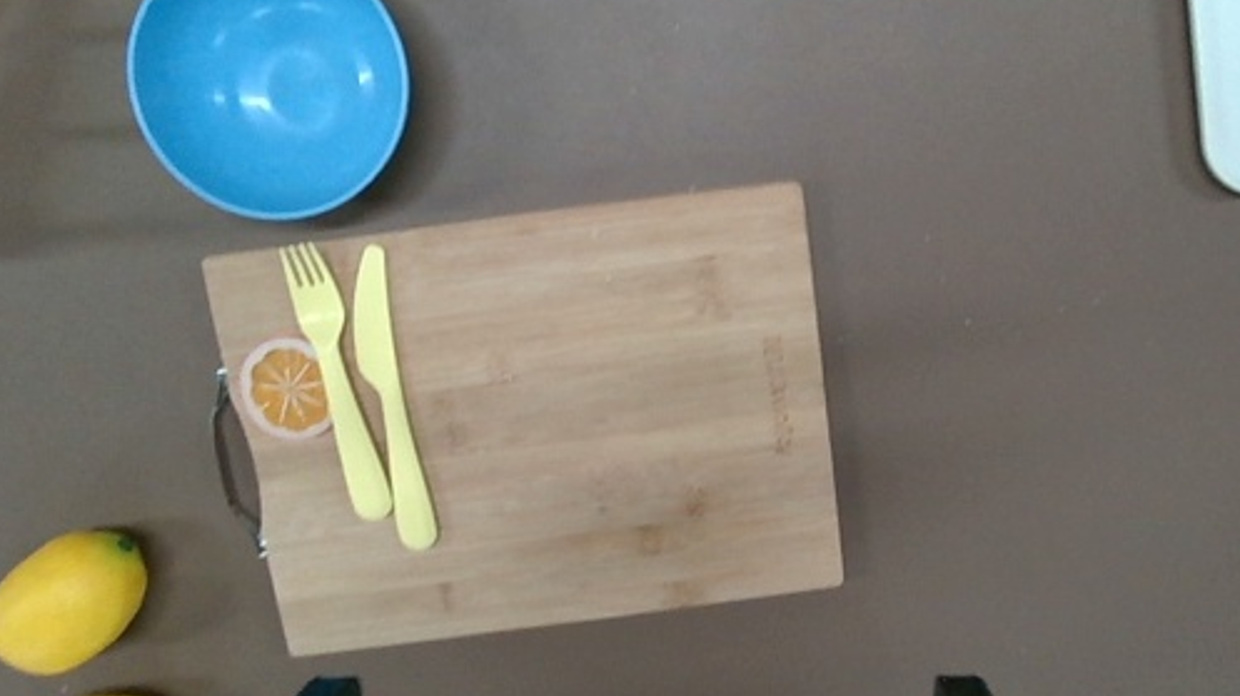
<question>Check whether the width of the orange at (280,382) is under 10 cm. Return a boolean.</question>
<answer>True</answer>
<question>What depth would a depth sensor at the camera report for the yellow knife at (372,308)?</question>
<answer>53.0 cm.</answer>
